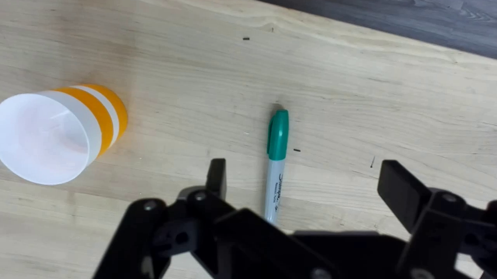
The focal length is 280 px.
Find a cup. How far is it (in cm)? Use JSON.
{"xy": [63, 123], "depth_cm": 28.4}
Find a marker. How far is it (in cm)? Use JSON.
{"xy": [278, 123], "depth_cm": 28.3}
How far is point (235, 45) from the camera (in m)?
0.276
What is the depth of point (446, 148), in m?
0.312
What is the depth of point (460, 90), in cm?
29.2
